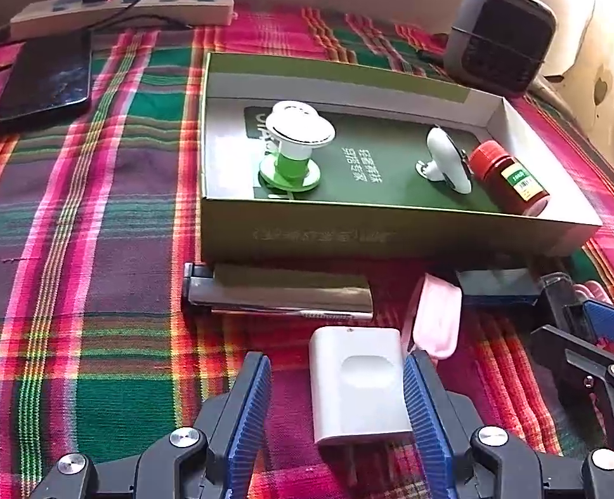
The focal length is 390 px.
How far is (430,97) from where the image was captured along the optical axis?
0.924 feet

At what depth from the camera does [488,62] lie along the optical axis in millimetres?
369

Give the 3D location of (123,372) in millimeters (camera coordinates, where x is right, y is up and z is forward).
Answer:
(-68, -44, 128)

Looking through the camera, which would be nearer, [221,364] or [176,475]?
[176,475]

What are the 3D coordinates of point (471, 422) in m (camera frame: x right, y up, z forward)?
(0.038, -0.040, 0.078)

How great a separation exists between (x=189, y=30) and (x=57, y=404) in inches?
13.88

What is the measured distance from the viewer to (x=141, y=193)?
0.185 metres

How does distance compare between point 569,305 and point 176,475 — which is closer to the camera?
point 176,475

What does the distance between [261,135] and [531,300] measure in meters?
0.181

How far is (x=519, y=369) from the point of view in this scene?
0.530 feet

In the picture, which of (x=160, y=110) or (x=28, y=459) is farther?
(x=160, y=110)

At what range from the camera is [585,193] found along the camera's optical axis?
0.998ft

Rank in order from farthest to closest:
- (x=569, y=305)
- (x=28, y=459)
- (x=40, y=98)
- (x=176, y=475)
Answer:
(x=40, y=98) > (x=569, y=305) > (x=28, y=459) > (x=176, y=475)

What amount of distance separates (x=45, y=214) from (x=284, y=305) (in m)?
0.130

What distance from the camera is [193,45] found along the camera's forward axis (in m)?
0.309

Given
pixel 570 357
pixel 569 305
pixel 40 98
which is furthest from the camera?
pixel 40 98

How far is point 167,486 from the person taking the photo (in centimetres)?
6.1

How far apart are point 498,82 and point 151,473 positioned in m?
0.472

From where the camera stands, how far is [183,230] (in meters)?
0.176

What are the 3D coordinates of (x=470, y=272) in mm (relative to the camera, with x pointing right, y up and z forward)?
(79, -11, 178)

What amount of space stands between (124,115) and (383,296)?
0.191 metres

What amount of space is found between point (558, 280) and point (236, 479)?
186 mm

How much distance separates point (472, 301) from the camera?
0.170 meters
